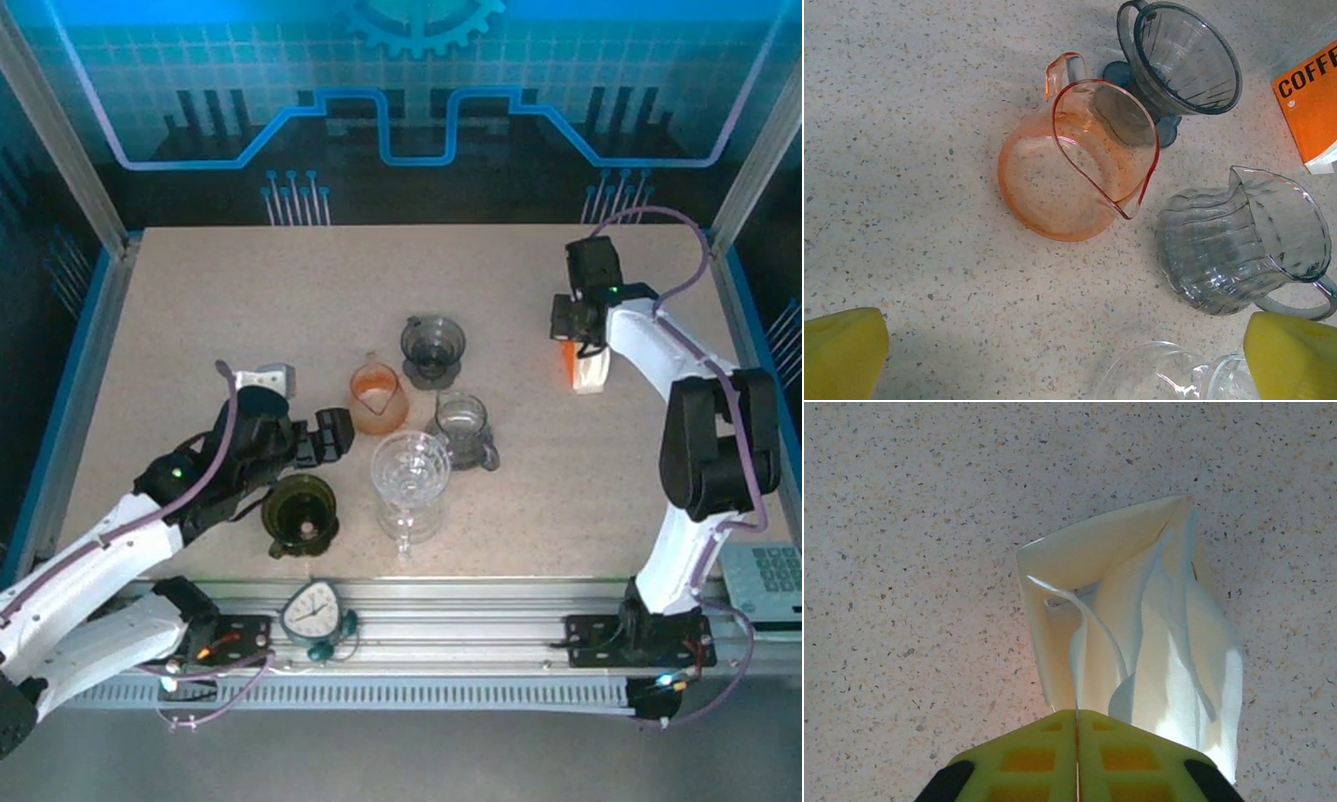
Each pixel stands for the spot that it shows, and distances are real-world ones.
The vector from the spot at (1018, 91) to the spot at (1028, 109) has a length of 0.019 metres.
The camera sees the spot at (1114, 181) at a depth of 0.321 metres.
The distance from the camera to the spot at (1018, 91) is 0.312 metres.
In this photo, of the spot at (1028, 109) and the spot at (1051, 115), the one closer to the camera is the spot at (1051, 115).
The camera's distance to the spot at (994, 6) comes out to 0.332 metres.
